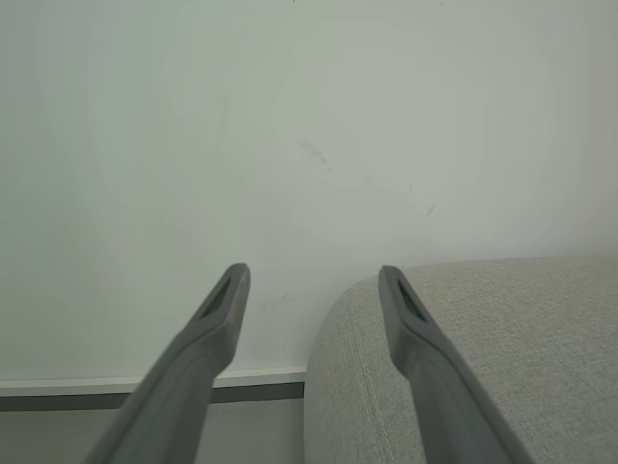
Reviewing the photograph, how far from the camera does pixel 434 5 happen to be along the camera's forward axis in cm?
36.5

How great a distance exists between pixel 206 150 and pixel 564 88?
0.450 metres

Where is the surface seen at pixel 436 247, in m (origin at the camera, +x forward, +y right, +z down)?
(0.484, 0.186, 0.024)

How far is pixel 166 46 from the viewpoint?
14.39 inches

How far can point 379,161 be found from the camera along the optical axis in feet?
1.407

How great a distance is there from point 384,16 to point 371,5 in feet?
0.061

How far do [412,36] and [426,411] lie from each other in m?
0.410

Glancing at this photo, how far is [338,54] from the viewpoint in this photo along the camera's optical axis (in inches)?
14.93

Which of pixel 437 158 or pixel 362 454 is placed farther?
pixel 437 158

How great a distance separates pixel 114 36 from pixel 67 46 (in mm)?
53

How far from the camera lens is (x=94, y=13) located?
350 millimetres

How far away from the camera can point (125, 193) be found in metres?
0.424

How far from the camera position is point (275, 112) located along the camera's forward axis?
39.9 cm

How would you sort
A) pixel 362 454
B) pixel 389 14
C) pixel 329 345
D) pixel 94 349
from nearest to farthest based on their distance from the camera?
1. pixel 362 454
2. pixel 329 345
3. pixel 389 14
4. pixel 94 349

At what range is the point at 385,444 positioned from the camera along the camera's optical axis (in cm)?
17.8

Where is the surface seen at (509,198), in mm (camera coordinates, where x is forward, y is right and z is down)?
(458, 281, -47)

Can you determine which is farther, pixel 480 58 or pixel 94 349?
pixel 94 349
